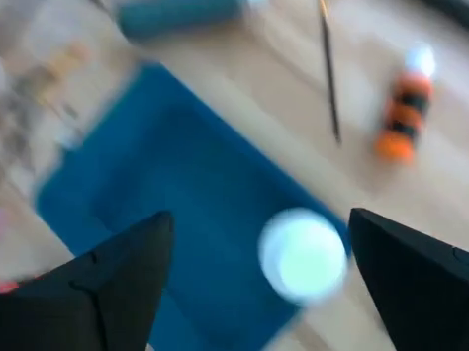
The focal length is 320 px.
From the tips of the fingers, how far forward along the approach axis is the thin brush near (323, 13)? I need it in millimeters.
291 millimeters.

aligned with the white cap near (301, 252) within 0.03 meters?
no

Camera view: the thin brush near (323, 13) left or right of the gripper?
Should be right.

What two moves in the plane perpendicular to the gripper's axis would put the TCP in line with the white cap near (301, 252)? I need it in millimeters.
Move 21 millimeters right and 42 millimeters down.

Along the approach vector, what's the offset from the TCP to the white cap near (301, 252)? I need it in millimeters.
44 millimeters in the pointing direction.

